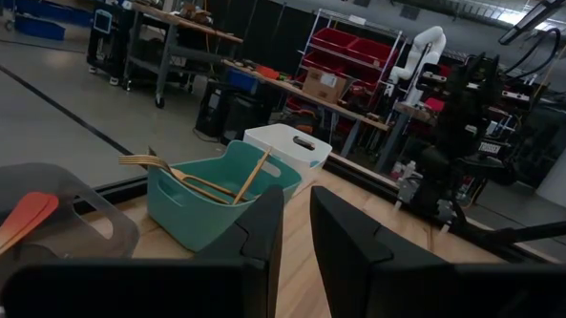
Q: Left/right offset of the orange handle located at x=18, y=217 with respect to the end effector?
A: Left 22.3 centimetres
Q: How far forward until the jaws are level with the orange handle located at x=18, y=217?
A: 12.3 centimetres
Q: What vertical correction in the tool frame aligns the tool tip with the orange handle located at x=18, y=217?
A: Down 8.5 centimetres
